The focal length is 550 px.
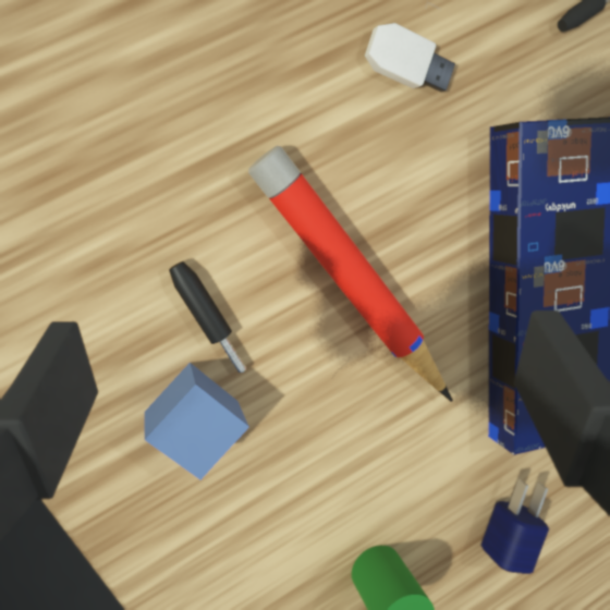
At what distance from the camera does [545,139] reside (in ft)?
0.770

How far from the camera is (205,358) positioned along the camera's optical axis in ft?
0.776

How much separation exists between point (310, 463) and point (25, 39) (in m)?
0.207

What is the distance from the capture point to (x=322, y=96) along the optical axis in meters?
0.228

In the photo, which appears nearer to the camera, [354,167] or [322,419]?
[354,167]

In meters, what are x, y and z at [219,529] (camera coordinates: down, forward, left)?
(0.103, 0.255, 0.039)

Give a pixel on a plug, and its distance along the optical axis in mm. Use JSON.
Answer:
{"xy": [204, 309], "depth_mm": 222}

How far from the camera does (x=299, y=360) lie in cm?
24.9

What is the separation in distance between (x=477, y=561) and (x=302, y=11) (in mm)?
285

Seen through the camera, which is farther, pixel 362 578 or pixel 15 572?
pixel 15 572

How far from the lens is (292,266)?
239 millimetres

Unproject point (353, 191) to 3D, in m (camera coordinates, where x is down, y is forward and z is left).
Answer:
(-0.049, 0.240, -0.021)

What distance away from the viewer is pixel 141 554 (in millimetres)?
246

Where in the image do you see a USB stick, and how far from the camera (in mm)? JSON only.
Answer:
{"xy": [407, 58], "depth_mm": 226}

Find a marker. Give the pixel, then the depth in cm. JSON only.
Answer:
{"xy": [344, 261], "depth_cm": 22.7}

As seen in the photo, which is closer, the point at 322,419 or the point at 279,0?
the point at 279,0

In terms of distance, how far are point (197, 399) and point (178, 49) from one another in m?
0.133

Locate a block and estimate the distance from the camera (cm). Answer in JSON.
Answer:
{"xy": [194, 422], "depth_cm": 21.1}

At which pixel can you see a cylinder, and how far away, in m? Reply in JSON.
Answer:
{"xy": [387, 582], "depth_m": 0.256}

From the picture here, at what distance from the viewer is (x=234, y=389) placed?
243 mm

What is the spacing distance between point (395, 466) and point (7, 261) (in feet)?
0.642

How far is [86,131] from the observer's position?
20.6cm
